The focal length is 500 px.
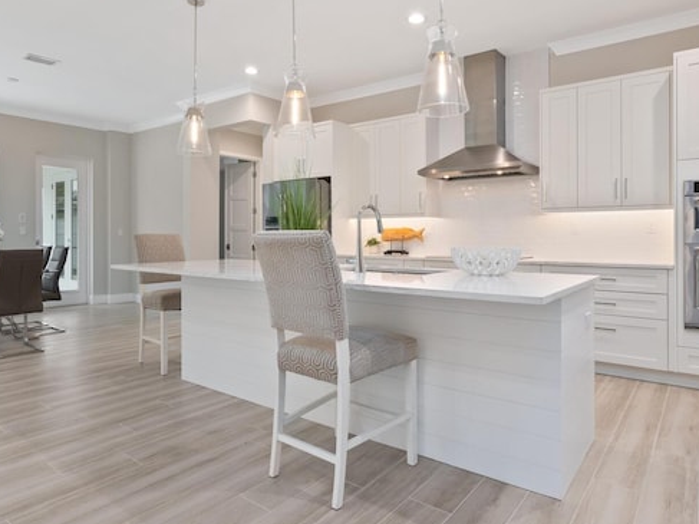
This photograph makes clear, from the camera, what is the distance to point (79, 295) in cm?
743

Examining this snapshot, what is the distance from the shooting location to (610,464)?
232 cm

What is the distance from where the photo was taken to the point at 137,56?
4673mm

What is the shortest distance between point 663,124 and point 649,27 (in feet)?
2.90

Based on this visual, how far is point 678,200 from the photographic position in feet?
11.1

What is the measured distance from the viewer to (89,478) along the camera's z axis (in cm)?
221

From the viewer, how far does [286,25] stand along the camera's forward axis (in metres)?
3.94

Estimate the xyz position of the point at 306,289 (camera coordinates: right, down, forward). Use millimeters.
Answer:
(-173, 106, 2007)

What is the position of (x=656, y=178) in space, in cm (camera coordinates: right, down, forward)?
(230, -63, 369)

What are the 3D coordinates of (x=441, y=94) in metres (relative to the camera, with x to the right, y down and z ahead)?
(0.41, -0.76, 2.21)

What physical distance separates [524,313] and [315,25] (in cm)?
302

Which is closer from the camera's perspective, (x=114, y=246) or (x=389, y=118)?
(x=389, y=118)

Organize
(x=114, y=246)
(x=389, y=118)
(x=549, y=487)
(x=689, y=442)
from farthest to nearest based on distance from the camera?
1. (x=114, y=246)
2. (x=389, y=118)
3. (x=689, y=442)
4. (x=549, y=487)

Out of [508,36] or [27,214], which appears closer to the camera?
[508,36]

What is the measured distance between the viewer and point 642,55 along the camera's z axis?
3954 millimetres

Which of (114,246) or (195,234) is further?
(114,246)

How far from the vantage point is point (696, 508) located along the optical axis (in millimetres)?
1959

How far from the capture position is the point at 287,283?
6.84 feet

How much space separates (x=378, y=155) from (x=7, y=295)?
3.71 meters

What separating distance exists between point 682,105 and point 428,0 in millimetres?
1907

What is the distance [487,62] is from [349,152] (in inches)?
67.1

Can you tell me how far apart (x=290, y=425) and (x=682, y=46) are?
4.01 metres

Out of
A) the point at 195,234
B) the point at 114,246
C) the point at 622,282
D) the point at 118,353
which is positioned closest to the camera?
the point at 622,282
